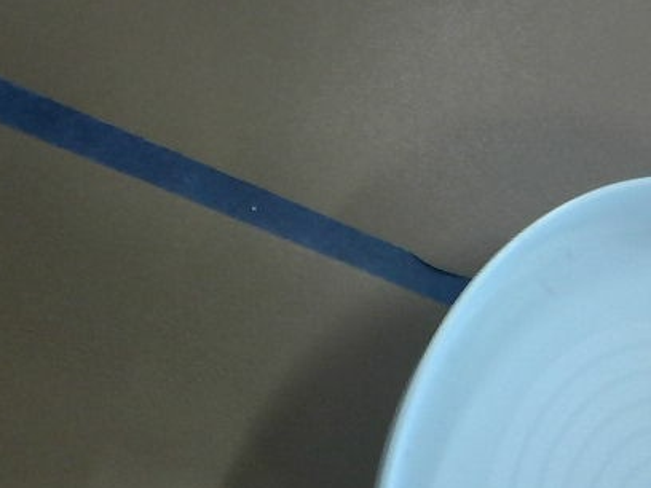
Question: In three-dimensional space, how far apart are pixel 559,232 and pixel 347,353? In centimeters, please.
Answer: About 6.4 centimeters

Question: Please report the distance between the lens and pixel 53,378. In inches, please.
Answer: About 6.6 inches

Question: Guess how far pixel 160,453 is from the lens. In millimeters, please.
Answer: About 174 millimeters

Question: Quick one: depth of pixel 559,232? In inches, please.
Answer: About 7.8 inches

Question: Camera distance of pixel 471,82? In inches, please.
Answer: About 8.4 inches

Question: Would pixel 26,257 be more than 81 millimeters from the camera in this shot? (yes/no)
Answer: Yes

